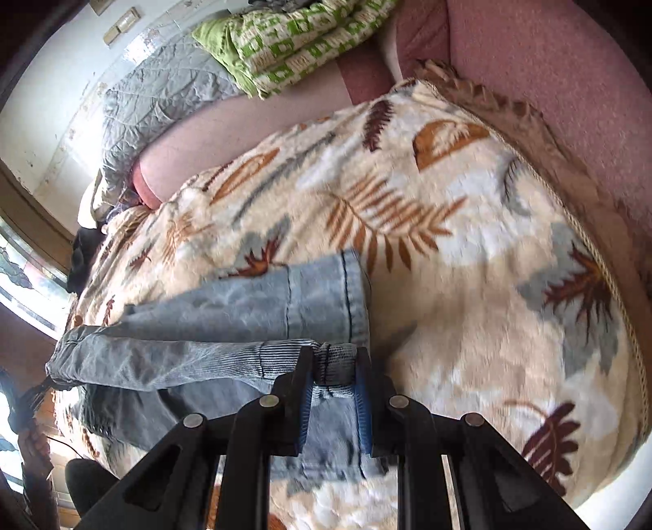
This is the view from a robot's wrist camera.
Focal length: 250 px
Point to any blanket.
(469, 253)
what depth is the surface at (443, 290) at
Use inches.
That's 7.6 in.
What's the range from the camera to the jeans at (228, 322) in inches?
It's roughly 9.3 in from the lens.
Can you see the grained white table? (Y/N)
N.
